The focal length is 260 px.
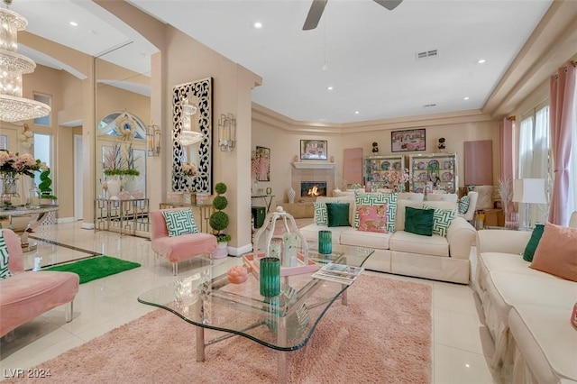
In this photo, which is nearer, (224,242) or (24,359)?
(24,359)

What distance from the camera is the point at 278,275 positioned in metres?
1.66

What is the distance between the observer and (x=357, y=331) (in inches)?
80.0

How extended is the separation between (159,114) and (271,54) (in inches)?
96.7

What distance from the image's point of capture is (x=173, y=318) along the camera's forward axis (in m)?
2.23

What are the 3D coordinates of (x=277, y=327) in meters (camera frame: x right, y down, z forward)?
(-0.06, 0.75, 1.45)

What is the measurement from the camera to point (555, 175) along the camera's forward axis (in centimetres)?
346

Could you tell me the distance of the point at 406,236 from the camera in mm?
3336

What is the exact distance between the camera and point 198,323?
151cm

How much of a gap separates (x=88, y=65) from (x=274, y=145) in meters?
4.72

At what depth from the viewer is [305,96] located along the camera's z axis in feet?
19.7

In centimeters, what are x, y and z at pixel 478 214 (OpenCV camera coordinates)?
(448, 52, 624)

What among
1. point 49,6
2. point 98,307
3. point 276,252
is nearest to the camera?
point 276,252

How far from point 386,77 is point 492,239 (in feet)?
11.1

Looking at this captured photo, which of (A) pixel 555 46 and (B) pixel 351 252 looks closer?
(B) pixel 351 252

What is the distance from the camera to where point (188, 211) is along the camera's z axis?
380 centimetres

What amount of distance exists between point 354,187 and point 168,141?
521cm

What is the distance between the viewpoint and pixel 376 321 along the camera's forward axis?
7.16 feet

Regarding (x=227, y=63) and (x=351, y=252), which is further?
(x=227, y=63)

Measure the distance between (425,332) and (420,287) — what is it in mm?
957

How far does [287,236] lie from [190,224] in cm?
219

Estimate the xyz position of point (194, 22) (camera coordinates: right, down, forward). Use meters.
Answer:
(-1.12, -2.03, 3.15)

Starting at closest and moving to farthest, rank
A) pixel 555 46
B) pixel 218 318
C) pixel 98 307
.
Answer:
pixel 218 318 → pixel 98 307 → pixel 555 46
